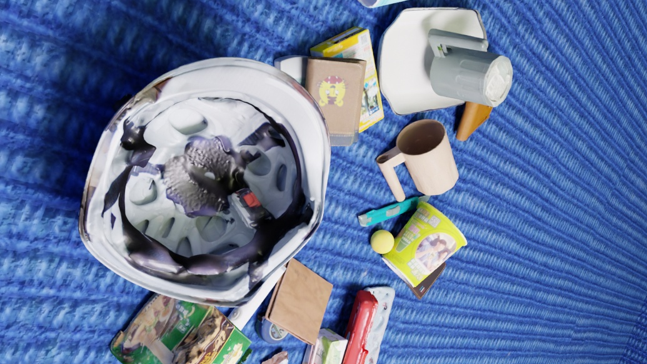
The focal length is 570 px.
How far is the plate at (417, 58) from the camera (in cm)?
92.3
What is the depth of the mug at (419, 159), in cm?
95.9
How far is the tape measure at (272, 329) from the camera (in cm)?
85.3
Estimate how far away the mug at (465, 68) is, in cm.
88.5
